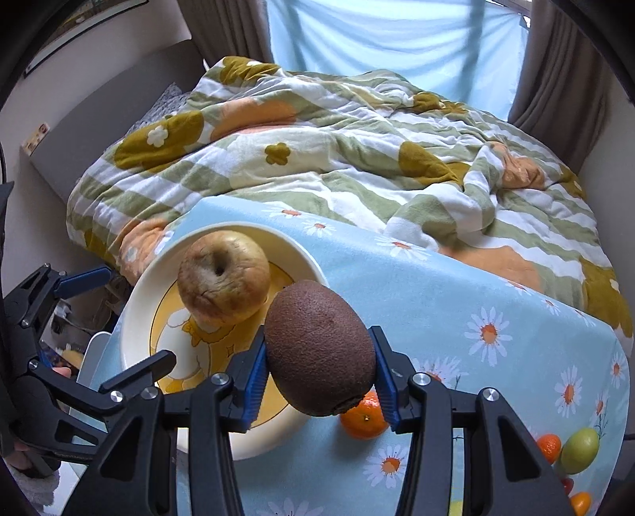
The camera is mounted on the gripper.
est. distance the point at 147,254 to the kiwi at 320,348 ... 60.0 centimeters
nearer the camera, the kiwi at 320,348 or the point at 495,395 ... the point at 495,395
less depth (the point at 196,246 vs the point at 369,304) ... the point at 196,246
